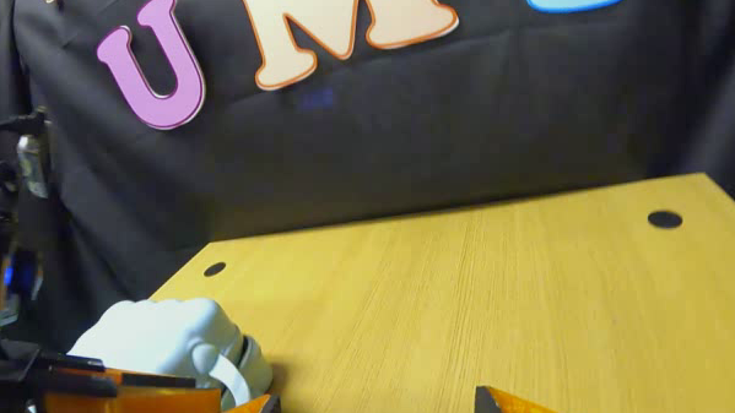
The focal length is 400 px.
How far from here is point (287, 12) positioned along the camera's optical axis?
25.22 inches

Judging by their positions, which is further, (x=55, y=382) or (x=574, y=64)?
(x=574, y=64)

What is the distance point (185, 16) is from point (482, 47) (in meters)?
0.59

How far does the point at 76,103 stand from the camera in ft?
2.62

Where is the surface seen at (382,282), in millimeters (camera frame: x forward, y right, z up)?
(584, 22, -130)

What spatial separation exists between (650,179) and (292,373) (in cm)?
75.3

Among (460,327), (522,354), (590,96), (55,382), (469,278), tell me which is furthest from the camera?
(590,96)

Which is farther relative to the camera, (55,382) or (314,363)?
(314,363)

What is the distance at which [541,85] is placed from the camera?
61.5 cm

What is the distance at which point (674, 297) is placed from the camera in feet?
1.21

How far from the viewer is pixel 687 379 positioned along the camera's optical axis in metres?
0.26

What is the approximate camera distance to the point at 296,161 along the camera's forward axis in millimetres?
763

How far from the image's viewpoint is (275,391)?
17.12 inches

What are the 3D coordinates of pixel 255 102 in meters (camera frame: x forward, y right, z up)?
(0.723, -0.216, 0.233)

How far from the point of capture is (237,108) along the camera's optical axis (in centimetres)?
73.4

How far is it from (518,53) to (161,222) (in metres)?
0.91

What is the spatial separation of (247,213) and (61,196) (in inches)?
25.46

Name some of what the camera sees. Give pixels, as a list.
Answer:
- suitcase [157, 338]
